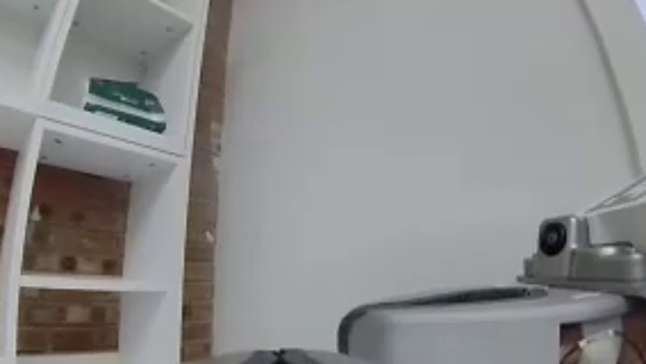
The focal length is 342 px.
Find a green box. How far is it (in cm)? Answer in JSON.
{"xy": [121, 105], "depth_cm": 62.0}
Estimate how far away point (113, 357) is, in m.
0.70
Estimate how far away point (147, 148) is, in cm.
63.3
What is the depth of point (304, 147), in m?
0.94
